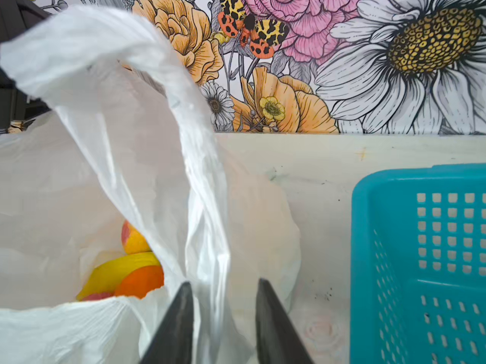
<question>is the basket seen at <474, 248> left of the jaws</question>
<answer>no</answer>
<question>How far must the end effector move forward until its tips are level with the basket seen at <474, 248>? Report lengths in cm. Number only.</question>
<answer>10</answer>
